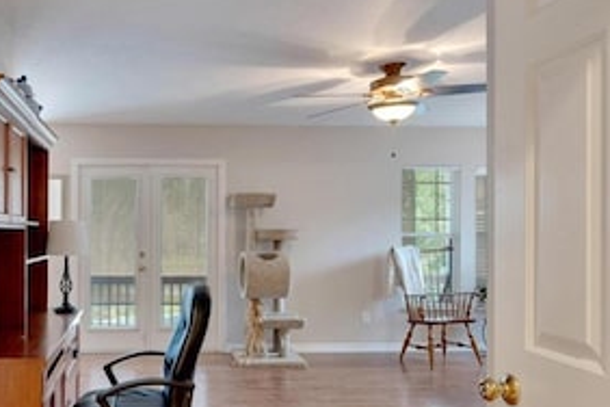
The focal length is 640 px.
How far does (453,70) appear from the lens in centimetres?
489

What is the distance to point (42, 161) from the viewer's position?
3996 millimetres

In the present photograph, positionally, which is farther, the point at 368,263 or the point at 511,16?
the point at 368,263

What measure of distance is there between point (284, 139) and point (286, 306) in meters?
1.74

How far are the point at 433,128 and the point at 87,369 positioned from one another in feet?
14.3

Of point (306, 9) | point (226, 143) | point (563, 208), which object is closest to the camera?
point (563, 208)

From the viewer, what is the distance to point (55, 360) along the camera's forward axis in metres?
2.70

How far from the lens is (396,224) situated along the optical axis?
7.17 metres

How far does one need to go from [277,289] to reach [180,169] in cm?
161

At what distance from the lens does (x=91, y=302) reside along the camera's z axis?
6.26 metres

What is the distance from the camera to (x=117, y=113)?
5852 millimetres

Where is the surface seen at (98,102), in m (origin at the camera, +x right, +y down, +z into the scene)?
(-1.77, -0.87, 5.33)

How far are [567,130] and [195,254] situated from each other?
5561 millimetres

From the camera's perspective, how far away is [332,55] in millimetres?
4148

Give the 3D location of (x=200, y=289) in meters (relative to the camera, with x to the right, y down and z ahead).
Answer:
(-0.47, 0.38, 2.82)

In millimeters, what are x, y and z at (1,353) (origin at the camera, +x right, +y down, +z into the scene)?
(-1217, 606, 2367)

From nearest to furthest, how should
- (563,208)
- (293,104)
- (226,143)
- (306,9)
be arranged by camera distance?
1. (563,208)
2. (306,9)
3. (293,104)
4. (226,143)

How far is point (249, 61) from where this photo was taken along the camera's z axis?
4227 mm

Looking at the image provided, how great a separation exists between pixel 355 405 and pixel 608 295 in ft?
12.8

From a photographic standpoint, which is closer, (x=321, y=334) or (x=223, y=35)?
(x=223, y=35)

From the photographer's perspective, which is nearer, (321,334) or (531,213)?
(531,213)

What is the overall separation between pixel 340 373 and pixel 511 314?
4.62m

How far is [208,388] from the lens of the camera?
5.06 m
